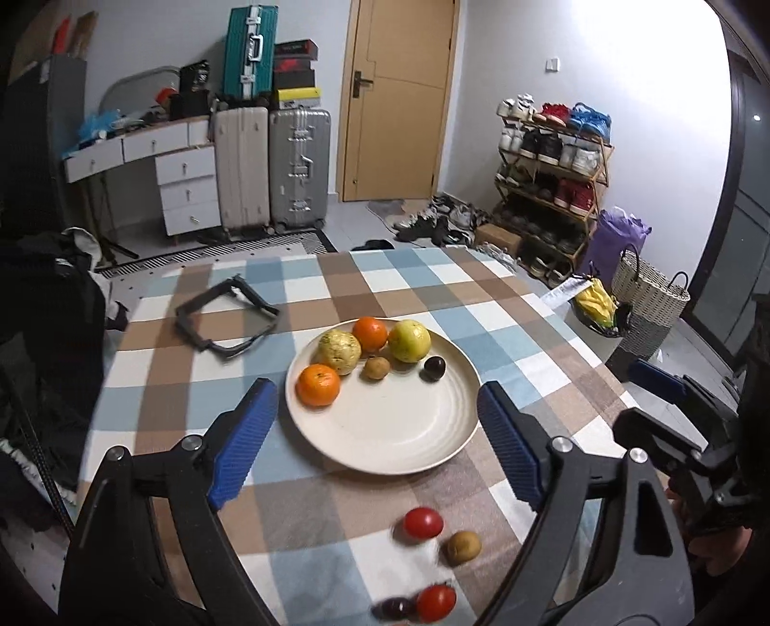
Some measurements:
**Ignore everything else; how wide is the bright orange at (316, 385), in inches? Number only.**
1.6

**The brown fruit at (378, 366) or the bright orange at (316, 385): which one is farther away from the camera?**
brown fruit

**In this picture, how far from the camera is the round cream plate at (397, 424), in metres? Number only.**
0.275

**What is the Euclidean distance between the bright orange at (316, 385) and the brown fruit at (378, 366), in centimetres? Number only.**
7.2

